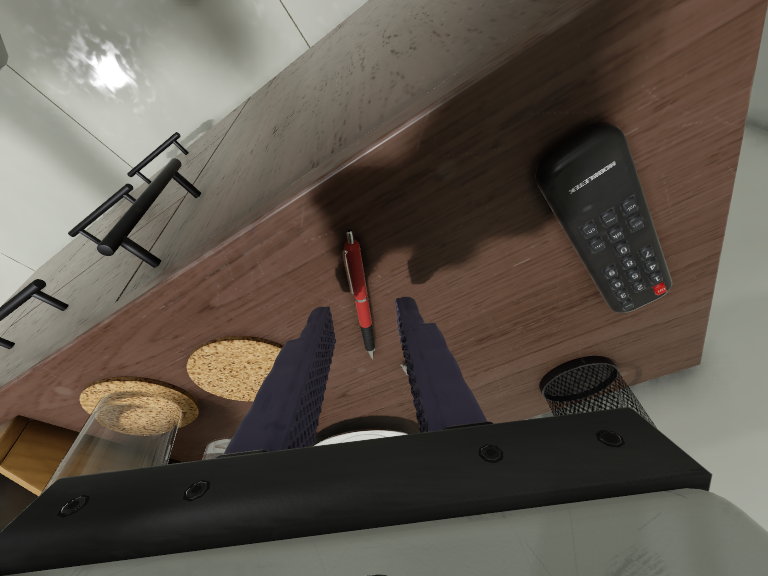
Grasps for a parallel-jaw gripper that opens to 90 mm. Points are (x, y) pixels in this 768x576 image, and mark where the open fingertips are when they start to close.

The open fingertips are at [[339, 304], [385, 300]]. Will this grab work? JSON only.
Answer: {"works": true}

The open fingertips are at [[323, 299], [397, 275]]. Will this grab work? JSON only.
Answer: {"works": true}

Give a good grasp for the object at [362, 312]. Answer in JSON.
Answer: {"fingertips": [[341, 305], [383, 300]]}

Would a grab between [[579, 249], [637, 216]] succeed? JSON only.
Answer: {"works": false, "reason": "too_narrow"}

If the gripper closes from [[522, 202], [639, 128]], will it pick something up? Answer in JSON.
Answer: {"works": false, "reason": "off_balance"}

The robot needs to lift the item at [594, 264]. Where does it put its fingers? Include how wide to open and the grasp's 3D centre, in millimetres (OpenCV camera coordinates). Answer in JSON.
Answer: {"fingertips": [[559, 260], [661, 202]], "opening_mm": 68, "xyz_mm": [154, -38, 231]}

